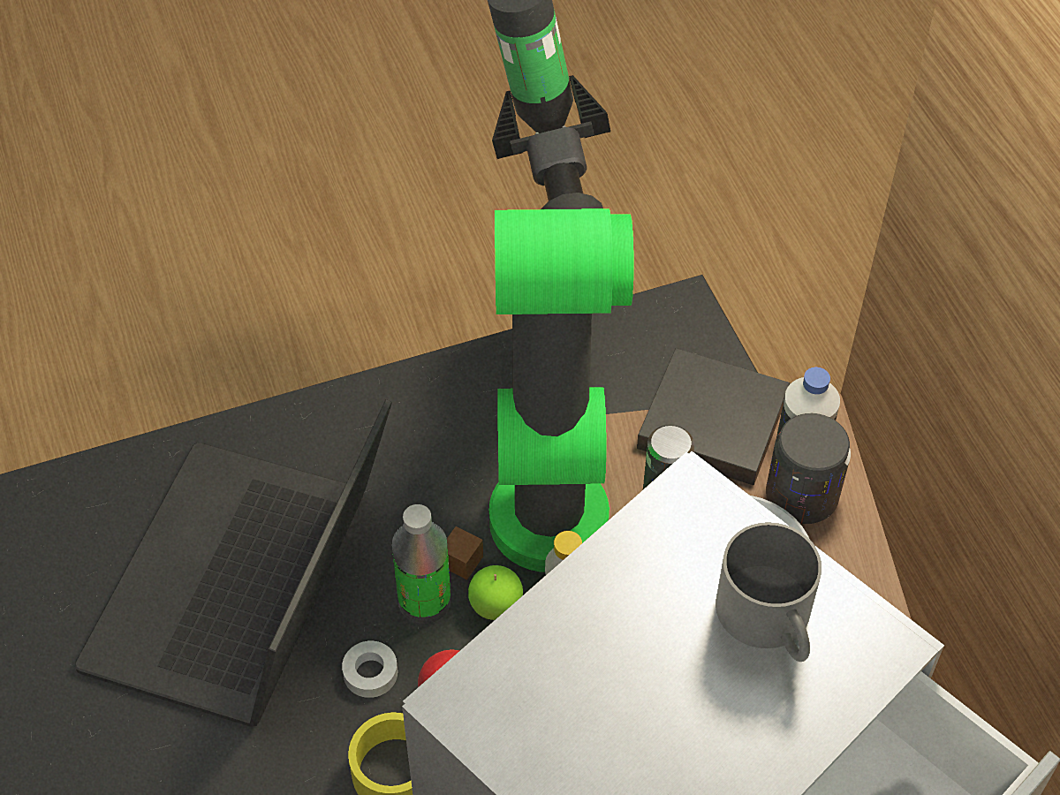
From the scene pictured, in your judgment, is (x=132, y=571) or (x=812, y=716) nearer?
(x=812, y=716)

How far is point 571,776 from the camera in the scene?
1.510 m

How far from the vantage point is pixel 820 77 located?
11.925ft

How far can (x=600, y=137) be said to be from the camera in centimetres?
352.7

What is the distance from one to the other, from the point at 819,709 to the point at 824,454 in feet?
1.579

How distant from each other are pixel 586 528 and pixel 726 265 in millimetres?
1410

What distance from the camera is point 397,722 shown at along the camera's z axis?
1.854 metres

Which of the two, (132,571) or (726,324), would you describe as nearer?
(132,571)

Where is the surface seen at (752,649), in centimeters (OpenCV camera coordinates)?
(20.3, 23.0, 158.6)

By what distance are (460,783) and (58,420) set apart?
175.1 centimetres

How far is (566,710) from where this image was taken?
1548mm

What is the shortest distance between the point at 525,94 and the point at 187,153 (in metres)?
1.494

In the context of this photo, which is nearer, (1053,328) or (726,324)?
(1053,328)

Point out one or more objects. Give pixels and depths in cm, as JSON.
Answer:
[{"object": "mug", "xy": [769, 578], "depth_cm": 162.6}]

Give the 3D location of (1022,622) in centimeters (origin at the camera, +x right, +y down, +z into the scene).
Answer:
(65.1, 29.7, 229.7)

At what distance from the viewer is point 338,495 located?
6.765 feet

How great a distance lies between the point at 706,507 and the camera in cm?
167.8

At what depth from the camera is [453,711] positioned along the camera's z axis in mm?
1547
